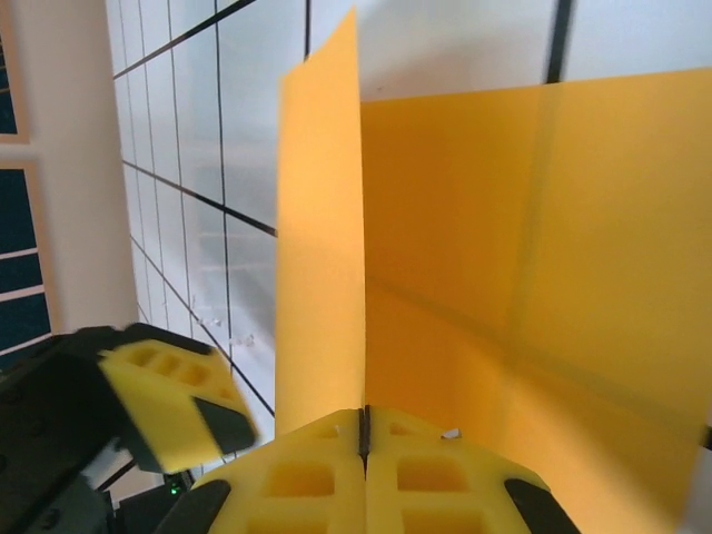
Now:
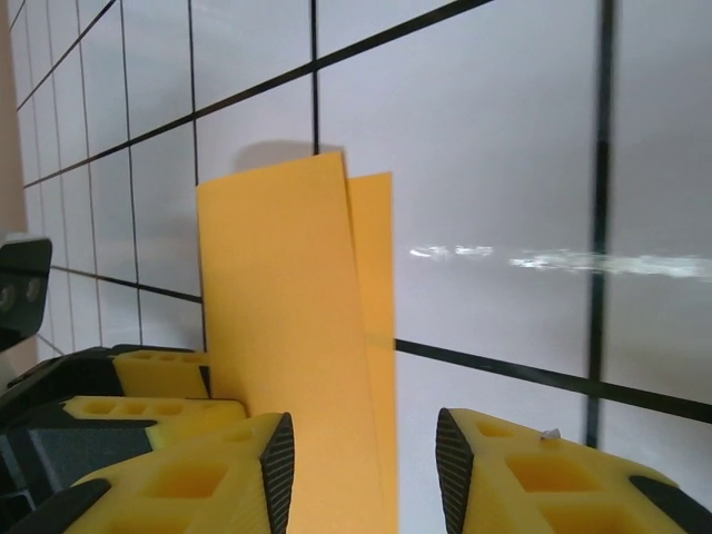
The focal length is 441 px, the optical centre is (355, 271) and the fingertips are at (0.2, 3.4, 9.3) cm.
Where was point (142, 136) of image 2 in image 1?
[232, 6]
